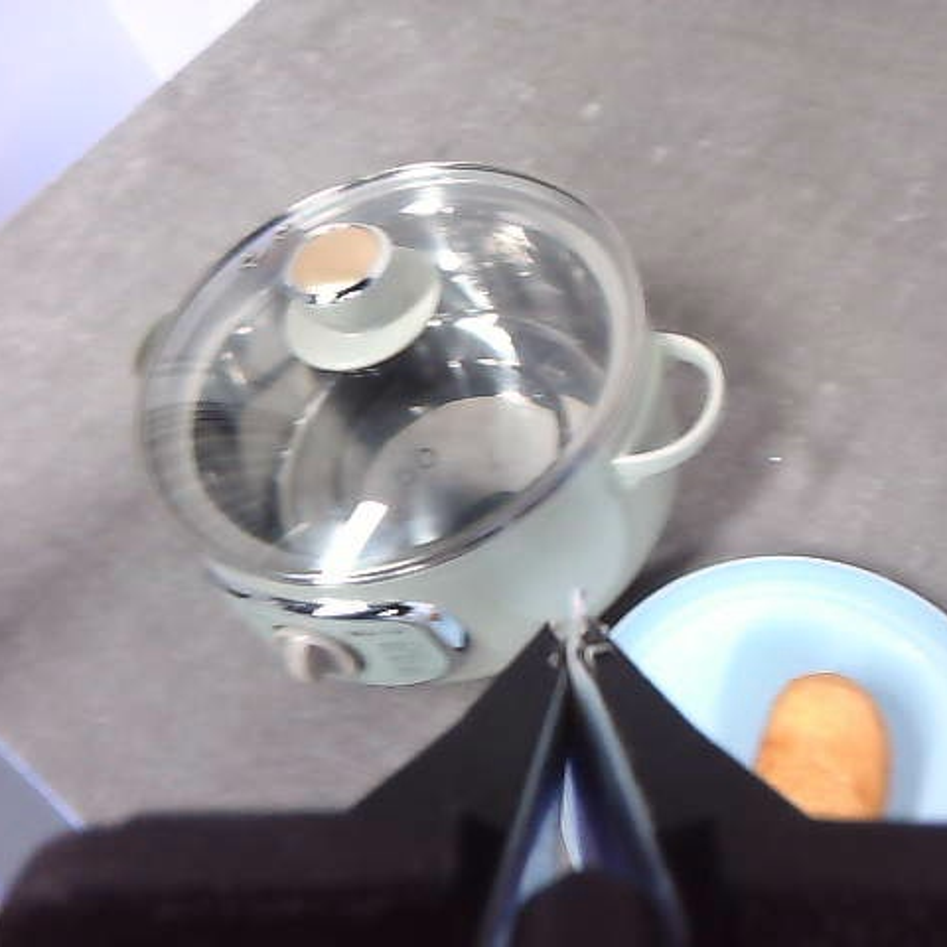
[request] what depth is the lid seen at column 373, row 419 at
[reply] 522 millimeters from the camera.
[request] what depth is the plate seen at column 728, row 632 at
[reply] 435 millimeters from the camera.
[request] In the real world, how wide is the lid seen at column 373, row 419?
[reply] Roughly 234 millimeters.
